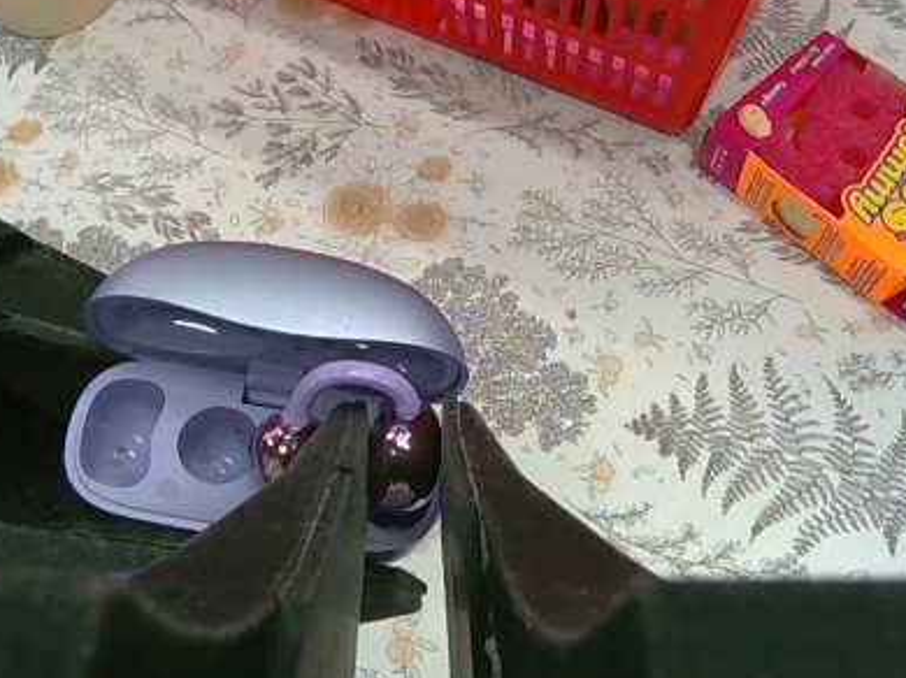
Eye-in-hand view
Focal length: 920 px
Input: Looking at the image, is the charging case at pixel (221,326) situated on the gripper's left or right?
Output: Left
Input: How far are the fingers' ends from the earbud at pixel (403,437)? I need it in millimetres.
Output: 8 mm
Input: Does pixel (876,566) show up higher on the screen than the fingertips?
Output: No
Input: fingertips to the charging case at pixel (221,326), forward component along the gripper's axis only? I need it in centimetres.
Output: 0.9 cm
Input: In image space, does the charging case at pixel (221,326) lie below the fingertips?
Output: No
